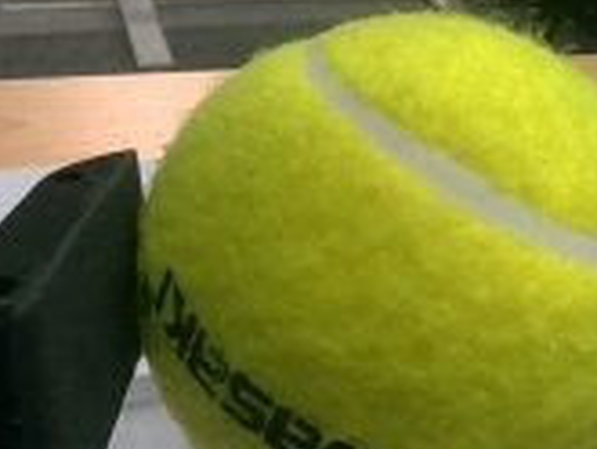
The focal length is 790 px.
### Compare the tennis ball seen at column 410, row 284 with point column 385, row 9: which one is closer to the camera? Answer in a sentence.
The tennis ball seen at column 410, row 284 and point column 385, row 9 differ in depth, and the closer of them is the tennis ball seen at column 410, row 284.

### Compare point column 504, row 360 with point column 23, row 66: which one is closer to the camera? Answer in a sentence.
Point column 504, row 360 and point column 23, row 66 differ in depth, and the closer of them is point column 504, row 360.

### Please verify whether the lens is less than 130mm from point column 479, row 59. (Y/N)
Y

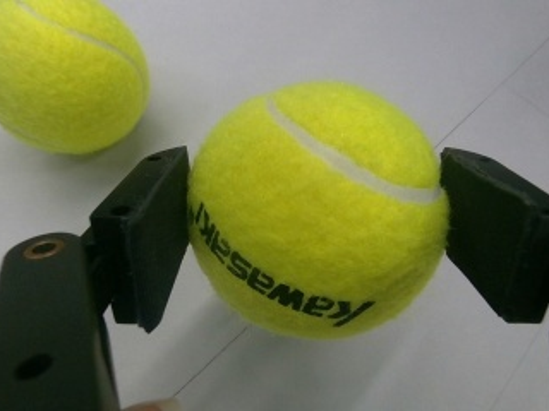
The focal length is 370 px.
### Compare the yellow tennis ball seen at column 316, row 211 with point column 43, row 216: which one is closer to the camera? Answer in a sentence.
The yellow tennis ball seen at column 316, row 211 and point column 43, row 216 differ in depth, and the closer of them is the yellow tennis ball seen at column 316, row 211.

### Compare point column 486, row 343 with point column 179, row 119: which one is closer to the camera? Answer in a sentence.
Point column 486, row 343 and point column 179, row 119 differ in depth, and the closer of them is point column 486, row 343.

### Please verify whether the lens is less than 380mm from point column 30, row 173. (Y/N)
Y

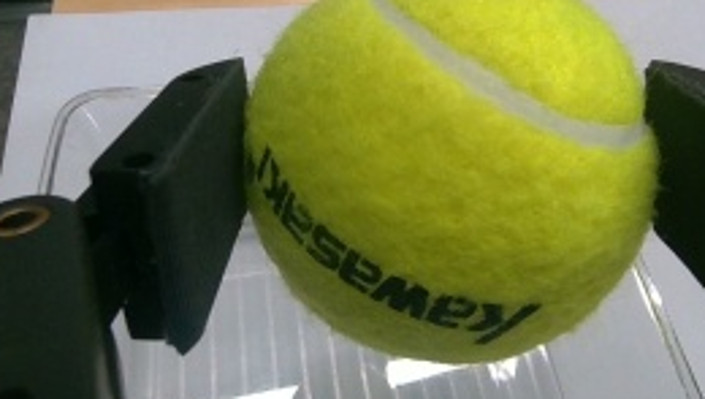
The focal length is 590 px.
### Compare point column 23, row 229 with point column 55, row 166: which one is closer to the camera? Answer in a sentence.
Point column 23, row 229 and point column 55, row 166 differ in depth, and the closer of them is point column 23, row 229.

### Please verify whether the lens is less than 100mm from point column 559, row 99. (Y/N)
Y

